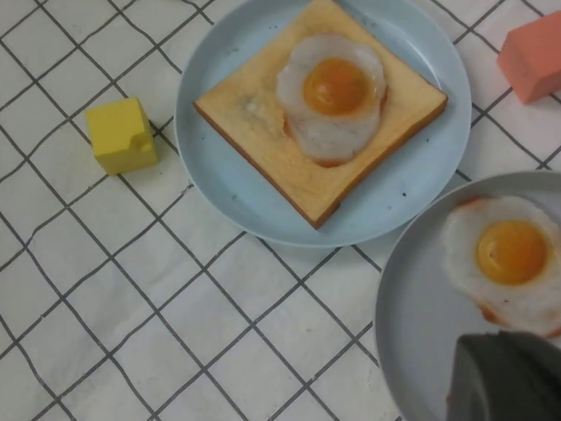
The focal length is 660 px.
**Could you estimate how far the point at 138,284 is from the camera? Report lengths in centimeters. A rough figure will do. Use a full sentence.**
In camera coordinates, the point at 138,284 has a depth of 41 centimeters.

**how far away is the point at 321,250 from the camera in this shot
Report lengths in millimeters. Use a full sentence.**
From where the picture was taken, the point at 321,250 is about 413 millimeters away.

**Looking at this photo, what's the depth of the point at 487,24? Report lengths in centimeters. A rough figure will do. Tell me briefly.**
The point at 487,24 is at a depth of 45 centimeters.

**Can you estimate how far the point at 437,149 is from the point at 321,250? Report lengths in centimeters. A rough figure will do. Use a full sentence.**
The segment joining the point at 321,250 and the point at 437,149 has a length of 10 centimeters.

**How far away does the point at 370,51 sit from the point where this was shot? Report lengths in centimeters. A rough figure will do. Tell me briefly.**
The depth of the point at 370,51 is 43 centimeters.

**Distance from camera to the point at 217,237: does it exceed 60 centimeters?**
no

